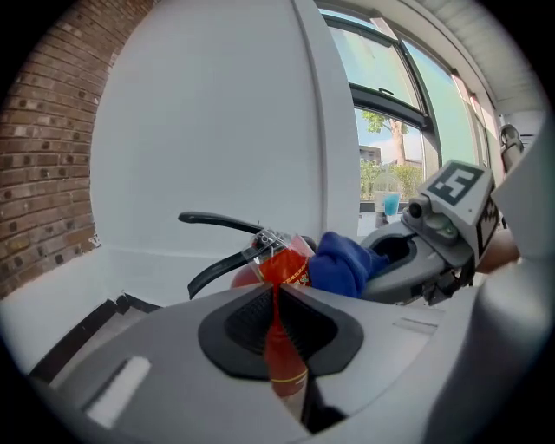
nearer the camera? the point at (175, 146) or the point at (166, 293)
The point at (175, 146).

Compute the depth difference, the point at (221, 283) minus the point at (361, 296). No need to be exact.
25cm.

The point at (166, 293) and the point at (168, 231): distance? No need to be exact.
26cm.

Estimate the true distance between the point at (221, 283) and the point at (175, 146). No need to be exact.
41cm.

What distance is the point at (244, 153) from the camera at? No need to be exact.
29cm.

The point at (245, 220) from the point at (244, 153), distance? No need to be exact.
17cm.

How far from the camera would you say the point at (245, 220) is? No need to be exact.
32cm.

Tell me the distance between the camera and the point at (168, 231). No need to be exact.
33cm.

